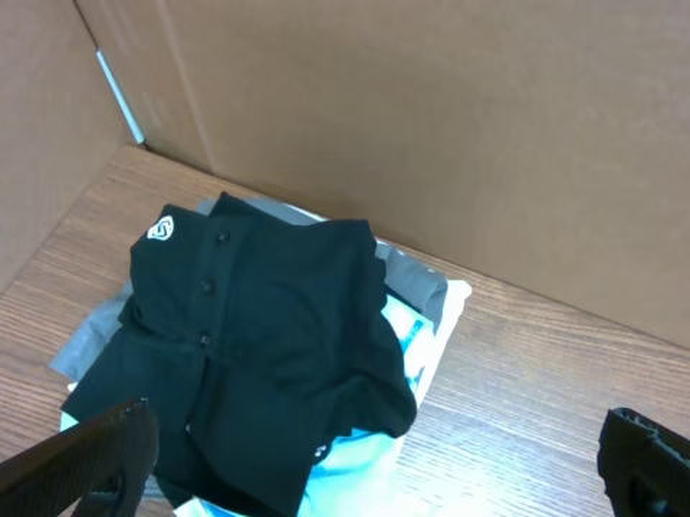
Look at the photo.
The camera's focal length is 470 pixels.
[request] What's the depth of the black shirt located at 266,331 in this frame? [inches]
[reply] 13.5 in
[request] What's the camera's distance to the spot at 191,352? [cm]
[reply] 34.7 cm
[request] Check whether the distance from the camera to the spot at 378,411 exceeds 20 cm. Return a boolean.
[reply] True
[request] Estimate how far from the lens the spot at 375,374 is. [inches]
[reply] 13.8 in
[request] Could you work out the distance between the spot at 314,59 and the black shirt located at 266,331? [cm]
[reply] 21.2 cm
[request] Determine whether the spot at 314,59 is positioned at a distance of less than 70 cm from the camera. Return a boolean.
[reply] True
